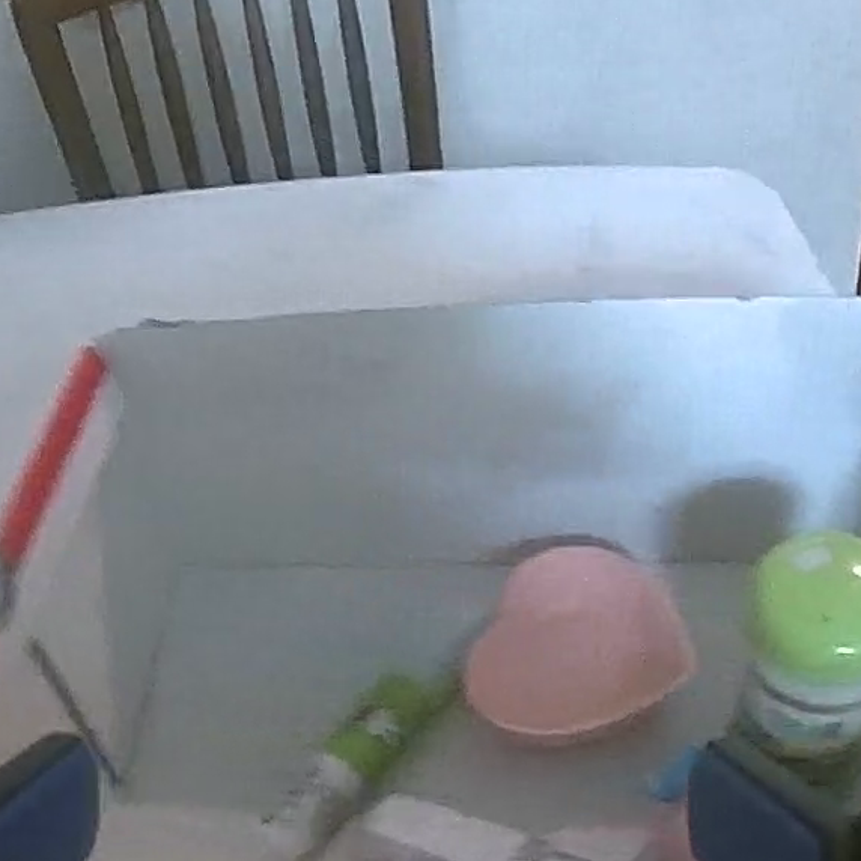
**After the green-lidded jar and the green-and-white tube trade places, the green-and-white tube ends up on which side of where it started in the image, left or right? Return JSON.**
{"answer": "right"}

**If this photo were rotated 180 degrees, would the green-lidded jar end up to the right or left of the green-and-white tube? Return JSON.**
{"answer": "left"}

**Dragging the pink heart-shaped dish at <575, 652> to the right in the image: away from the centre or toward the centre? Return JSON.**
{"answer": "away from the centre"}

